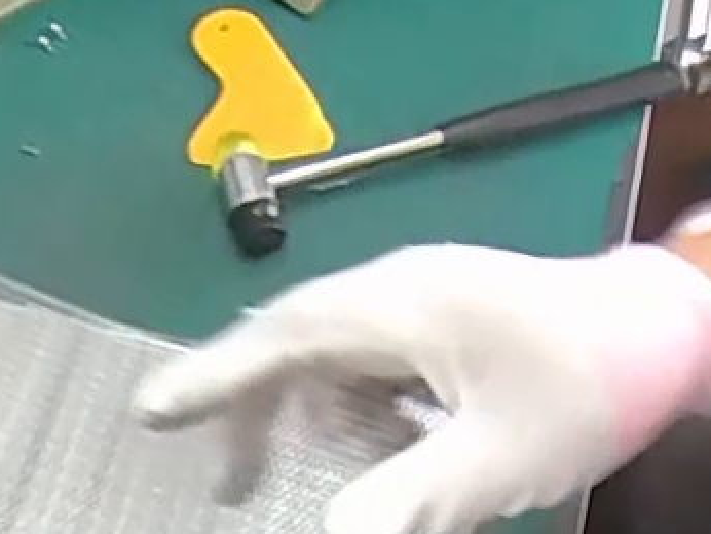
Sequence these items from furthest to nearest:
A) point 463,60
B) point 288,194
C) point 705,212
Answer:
point 463,60 → point 288,194 → point 705,212

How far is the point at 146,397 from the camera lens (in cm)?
30.9

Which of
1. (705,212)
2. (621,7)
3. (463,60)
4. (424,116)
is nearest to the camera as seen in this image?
(705,212)

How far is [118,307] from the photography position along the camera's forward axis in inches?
24.61

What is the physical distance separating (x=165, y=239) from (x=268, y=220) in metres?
0.086

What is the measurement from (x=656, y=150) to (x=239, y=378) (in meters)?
0.948

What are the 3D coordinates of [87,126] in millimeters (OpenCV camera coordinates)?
(-139, -73, 597)

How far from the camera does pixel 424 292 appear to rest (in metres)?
0.327

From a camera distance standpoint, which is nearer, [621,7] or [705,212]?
[705,212]

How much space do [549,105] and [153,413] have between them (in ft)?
1.078

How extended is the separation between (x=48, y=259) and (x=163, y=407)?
34.1 centimetres

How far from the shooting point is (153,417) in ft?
1.013

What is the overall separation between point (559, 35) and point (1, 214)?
55.9cm

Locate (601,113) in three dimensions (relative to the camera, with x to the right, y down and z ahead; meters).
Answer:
(0.126, -0.078, 0.577)

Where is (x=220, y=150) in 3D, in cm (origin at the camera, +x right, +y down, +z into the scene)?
(-6.7, -5.8, 56.7)

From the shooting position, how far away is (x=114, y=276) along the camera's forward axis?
2.027ft

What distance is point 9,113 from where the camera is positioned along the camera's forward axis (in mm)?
596

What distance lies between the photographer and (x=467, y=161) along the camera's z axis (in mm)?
573

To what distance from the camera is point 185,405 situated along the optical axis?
0.308 metres

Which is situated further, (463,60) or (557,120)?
(463,60)

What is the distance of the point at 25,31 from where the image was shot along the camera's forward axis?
2.035 ft

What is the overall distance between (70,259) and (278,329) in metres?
0.339
